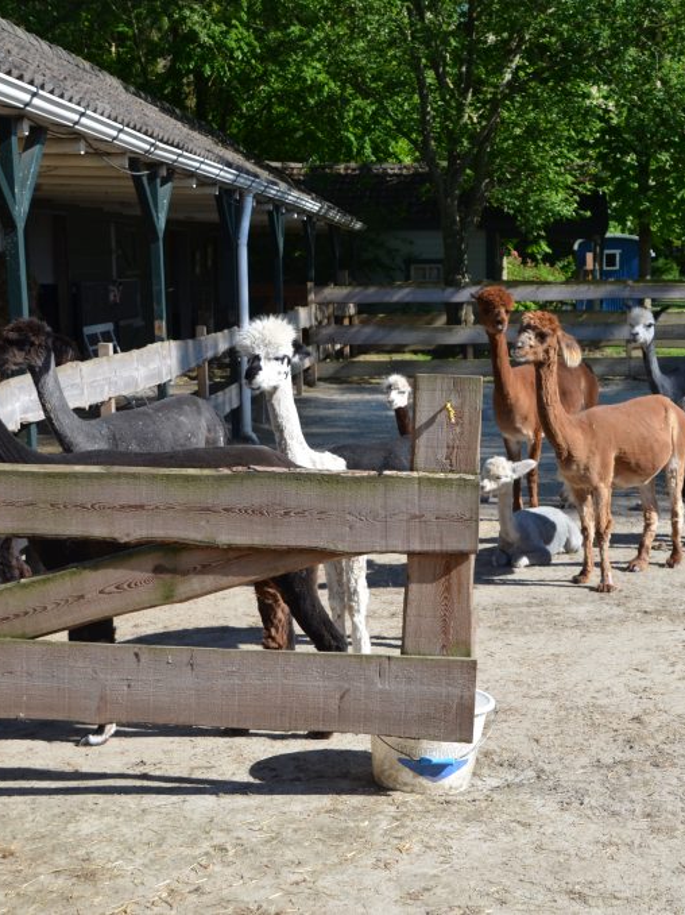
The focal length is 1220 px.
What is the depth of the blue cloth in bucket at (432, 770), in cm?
426.2
